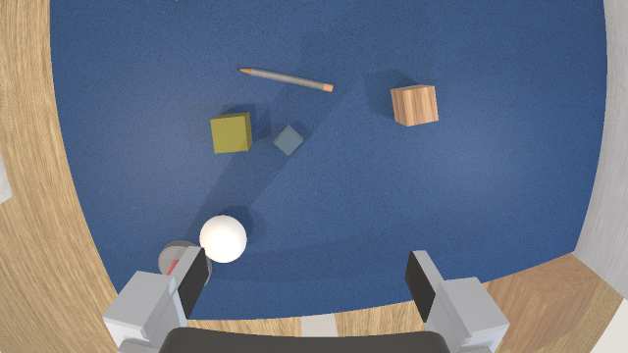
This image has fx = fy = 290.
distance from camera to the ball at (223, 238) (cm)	35.9
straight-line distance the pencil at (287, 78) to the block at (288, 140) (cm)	7.8
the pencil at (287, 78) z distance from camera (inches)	13.8
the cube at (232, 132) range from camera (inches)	13.2
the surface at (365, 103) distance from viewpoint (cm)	37.7
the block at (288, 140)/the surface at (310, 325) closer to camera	block at (288, 140)
